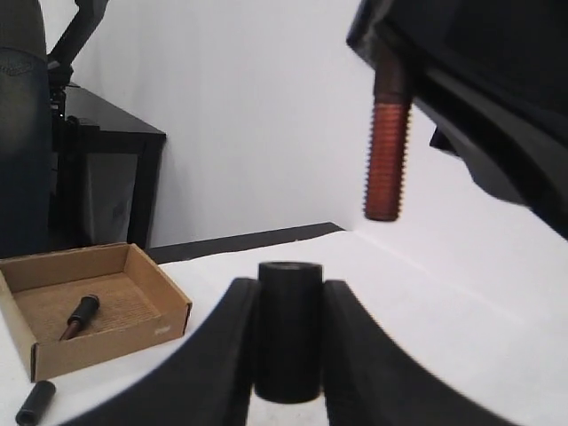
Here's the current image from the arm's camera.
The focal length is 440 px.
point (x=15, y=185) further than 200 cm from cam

No

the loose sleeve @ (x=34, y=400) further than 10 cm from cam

Yes

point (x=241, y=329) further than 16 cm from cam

No

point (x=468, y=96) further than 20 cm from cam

No

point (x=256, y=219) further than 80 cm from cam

Yes

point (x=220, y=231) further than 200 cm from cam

No

